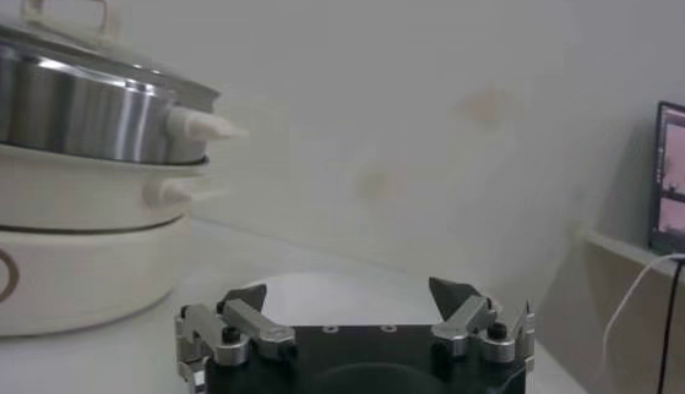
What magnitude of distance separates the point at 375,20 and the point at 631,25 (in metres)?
0.45

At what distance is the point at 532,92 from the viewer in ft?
2.38

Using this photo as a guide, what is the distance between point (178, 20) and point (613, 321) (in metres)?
0.97

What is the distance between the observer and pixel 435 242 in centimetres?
75.1

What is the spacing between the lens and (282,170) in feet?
2.36

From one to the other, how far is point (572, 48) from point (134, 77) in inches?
28.52

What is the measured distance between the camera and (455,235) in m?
0.75

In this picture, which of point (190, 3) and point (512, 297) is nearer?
point (190, 3)

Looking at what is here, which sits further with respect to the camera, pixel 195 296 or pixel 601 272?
pixel 601 272

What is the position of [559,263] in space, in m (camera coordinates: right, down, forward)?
(0.408, 0.126, 0.768)

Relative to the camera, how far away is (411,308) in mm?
554

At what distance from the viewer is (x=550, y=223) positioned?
2.485 feet

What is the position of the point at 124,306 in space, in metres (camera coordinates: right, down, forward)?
(-0.192, 0.096, 0.348)

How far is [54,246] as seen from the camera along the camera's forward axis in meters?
0.29

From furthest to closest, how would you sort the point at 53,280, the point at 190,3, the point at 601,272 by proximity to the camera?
the point at 601,272
the point at 190,3
the point at 53,280

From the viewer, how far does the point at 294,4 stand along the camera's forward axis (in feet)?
2.26

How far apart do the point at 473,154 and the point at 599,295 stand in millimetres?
365
